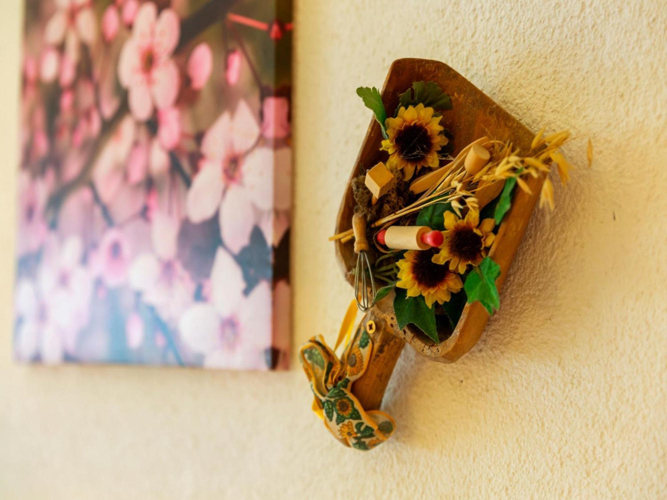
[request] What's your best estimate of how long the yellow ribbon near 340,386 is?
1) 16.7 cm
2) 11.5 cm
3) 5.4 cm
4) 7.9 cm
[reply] 2)
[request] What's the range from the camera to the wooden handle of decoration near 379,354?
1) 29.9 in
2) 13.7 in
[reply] 1)
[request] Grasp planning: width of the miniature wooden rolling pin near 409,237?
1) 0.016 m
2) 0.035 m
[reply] 1)
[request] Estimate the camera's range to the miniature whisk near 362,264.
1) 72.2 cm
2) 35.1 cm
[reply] 1)
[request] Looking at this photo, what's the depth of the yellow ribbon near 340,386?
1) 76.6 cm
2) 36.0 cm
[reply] 1)
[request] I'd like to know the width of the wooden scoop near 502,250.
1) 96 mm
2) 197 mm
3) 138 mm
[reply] 3)
